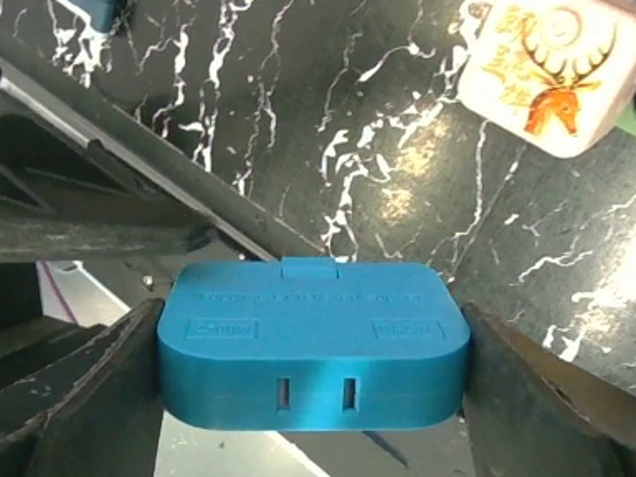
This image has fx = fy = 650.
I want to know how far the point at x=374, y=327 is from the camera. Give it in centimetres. around 13.1 centimetres
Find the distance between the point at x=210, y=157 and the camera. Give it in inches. around 18.5 inches
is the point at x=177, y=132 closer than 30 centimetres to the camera nope
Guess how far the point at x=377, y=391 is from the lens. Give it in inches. around 4.9 inches
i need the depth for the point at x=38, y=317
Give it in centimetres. around 20.9 centimetres
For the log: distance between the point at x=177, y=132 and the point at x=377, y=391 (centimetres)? around 39.1 centimetres
